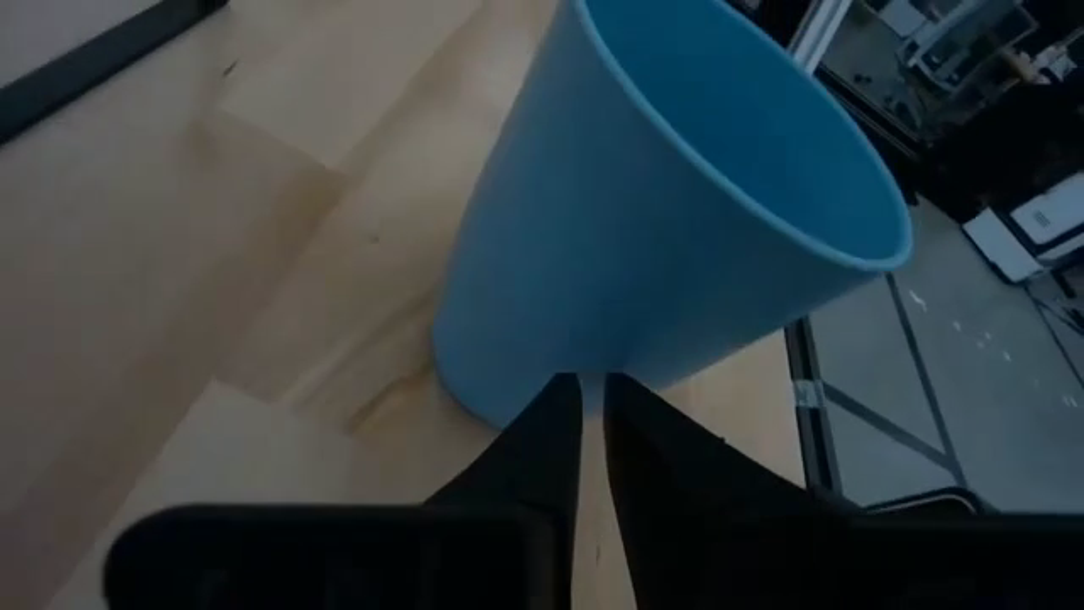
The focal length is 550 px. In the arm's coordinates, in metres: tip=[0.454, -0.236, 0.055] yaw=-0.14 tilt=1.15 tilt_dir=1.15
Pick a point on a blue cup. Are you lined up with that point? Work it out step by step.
Blue cup: at (686, 209)
Where the gripper would land if lowered straight down: (597, 406)
Offset right in the image ≈ -0.014 m, after correcting for the viewing angle (in raw pixels, the point is right of the landing spot)
Offset up in the image ≈ 0.007 m
Image right, in the arm's axes = (cos(yaw), sin(yaw)) = (cos(-0.14), sin(-0.14)) = (0.990, -0.140)
Image up, in the arm's axes = (-sin(yaw), cos(yaw)) = (0.140, 0.990)
Move = offset right · image right + offset up · image up = -0.014 · (0.990, -0.140) + 0.007 · (0.140, 0.990) = (-0.013, 0.009) m
Goal = tip + move = (0.454, -0.236) + (-0.013, 0.009) = (0.441, -0.227) m
Length of the move = √((-0.013)² + 0.009²) = 0.016 m
Lined up (within 0.02 m)? 0.016 < 0.02, so yes
